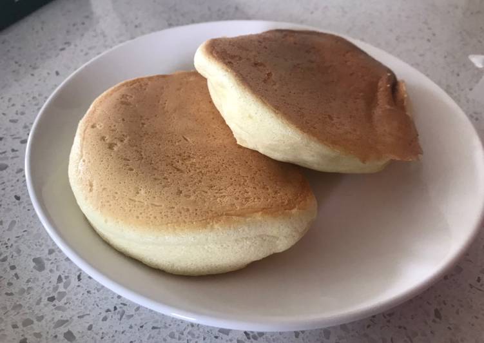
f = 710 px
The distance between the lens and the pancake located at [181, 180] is 33.2 centimeters.
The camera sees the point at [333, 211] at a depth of 37.0 centimeters.
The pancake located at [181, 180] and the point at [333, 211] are 8.6 centimeters apart.
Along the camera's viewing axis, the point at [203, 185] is 33.2 centimeters out.
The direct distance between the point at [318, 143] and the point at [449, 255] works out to 7.9 centimeters.
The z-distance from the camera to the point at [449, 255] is 32.6 centimeters.
